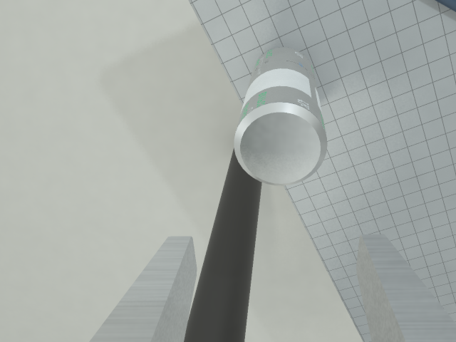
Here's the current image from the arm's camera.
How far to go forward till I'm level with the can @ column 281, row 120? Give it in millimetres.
91 millimetres
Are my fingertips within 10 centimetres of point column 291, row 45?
no
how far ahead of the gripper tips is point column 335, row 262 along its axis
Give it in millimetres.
232 millimetres
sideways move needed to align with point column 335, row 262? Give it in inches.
right: 2.8 inches
